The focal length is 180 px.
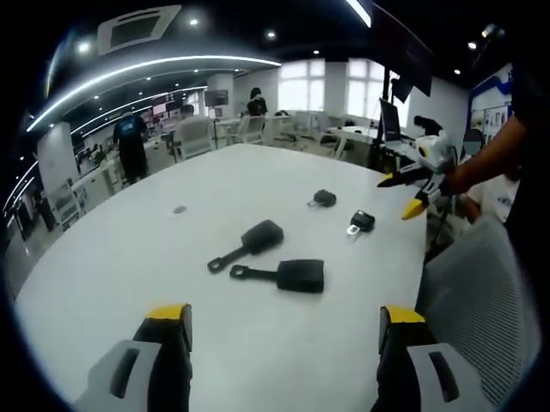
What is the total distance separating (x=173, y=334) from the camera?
2.46 inches

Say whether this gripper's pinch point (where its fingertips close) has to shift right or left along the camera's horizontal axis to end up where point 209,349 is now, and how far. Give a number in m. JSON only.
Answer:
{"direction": "left", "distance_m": 0.100}

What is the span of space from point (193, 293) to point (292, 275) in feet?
0.544

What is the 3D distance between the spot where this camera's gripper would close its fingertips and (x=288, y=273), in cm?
15.3

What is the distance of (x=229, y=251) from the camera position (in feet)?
1.115

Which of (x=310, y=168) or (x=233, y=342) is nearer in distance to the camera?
(x=233, y=342)

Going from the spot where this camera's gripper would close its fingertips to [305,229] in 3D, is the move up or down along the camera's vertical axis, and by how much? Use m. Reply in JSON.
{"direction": "up", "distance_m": 0.039}

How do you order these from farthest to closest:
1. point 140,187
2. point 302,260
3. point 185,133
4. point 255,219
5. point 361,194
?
point 185,133
point 140,187
point 361,194
point 255,219
point 302,260

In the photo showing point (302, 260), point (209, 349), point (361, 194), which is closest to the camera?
point (209, 349)

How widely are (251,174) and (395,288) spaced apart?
2.031ft

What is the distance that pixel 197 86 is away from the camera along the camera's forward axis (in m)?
4.225

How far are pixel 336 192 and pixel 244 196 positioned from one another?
0.925ft

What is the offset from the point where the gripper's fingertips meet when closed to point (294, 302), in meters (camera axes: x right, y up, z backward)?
(0.014, -0.063, -0.133)

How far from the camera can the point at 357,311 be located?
0.743 feet

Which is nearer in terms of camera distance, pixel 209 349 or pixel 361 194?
pixel 209 349

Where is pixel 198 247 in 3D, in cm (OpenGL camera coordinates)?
(-17.6, -5.7, -34.9)

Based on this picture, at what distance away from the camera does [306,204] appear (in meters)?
0.483

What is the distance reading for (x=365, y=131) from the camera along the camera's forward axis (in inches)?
80.04

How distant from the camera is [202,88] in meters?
4.356

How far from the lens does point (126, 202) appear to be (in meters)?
0.559

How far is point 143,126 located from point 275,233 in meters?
3.164

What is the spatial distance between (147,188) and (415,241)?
1.015m

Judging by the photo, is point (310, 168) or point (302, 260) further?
point (310, 168)

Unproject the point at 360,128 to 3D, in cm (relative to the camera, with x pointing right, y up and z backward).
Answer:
(121.1, 142.8, -236.6)

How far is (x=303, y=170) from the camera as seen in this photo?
71.5 cm

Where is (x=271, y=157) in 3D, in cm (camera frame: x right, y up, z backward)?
(-5.8, 32.9, -90.7)

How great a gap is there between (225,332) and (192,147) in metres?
2.737
